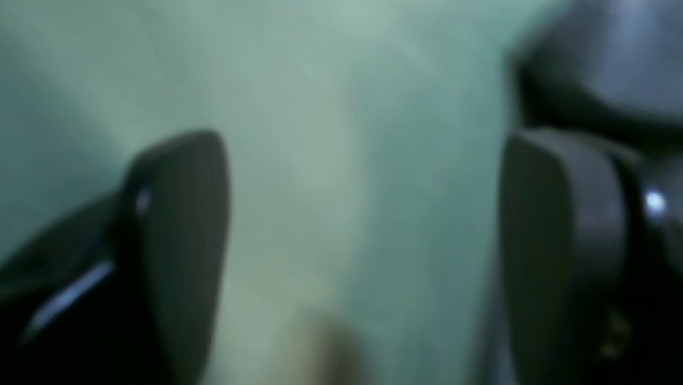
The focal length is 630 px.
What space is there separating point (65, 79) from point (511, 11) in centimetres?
15.1

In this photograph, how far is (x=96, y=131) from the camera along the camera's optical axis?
12.2cm

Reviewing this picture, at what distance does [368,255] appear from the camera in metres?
0.167

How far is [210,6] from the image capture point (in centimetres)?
14.0

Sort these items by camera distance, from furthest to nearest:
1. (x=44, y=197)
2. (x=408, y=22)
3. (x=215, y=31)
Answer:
(x=408, y=22) > (x=215, y=31) > (x=44, y=197)

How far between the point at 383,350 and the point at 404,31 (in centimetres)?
8.9

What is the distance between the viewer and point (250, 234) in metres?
0.144

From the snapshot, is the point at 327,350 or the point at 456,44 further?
the point at 456,44

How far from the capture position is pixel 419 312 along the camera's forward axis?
0.588 ft

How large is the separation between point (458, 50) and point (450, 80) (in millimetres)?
11

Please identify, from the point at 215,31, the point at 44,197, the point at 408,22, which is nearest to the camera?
the point at 44,197

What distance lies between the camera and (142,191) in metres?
0.086

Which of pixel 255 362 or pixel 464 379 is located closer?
pixel 255 362

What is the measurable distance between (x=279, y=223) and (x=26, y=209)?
0.055 meters

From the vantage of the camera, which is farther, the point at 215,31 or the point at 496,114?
the point at 496,114

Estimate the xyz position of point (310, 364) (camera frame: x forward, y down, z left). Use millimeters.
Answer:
(153, 42, 7)

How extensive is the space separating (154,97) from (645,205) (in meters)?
0.095

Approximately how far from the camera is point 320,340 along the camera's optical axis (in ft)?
0.509

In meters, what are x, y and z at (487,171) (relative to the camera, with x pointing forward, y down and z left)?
(0.203, -0.007, -0.048)

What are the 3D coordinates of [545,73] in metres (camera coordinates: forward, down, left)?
(0.205, -0.039, -0.067)

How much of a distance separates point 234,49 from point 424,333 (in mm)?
95

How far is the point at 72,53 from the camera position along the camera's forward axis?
120mm

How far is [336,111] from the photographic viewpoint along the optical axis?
6.37 inches
